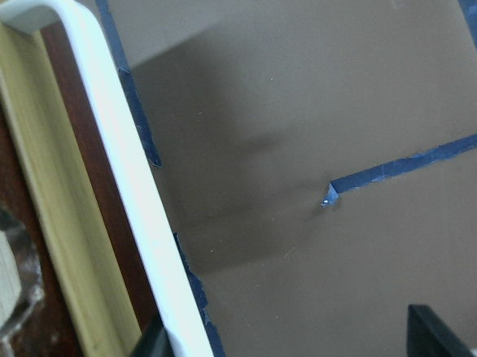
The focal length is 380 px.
For the TCP to reach the white handle at pixel (41, 6), what translation is needed in the TCP frame?
10.8 cm left, 13.4 cm up, 1.5 cm forward
